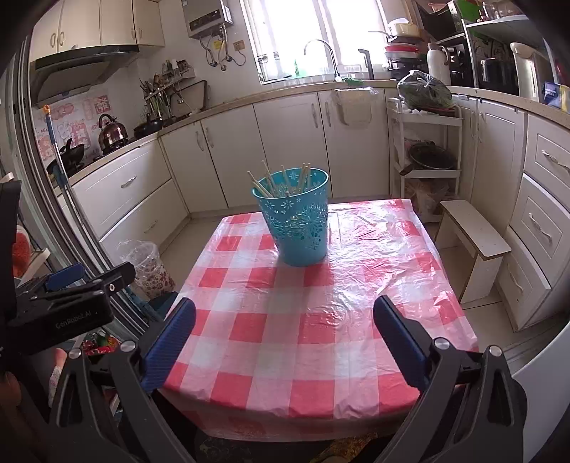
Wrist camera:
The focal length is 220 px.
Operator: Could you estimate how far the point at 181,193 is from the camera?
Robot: 1538 mm
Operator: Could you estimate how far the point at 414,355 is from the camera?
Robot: 69 mm
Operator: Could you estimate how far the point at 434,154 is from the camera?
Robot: 902 mm
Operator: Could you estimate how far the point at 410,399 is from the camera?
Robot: 178 mm
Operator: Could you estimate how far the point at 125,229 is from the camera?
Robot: 1030 mm
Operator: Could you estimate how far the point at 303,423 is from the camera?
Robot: 204 mm
